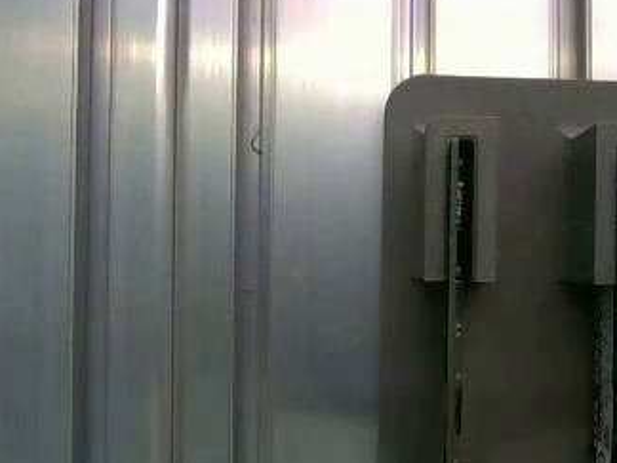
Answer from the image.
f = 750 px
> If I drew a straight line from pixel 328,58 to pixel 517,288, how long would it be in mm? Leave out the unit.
74
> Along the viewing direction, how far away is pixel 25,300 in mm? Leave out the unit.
193
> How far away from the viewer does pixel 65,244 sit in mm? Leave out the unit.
193
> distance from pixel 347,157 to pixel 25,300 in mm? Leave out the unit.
86
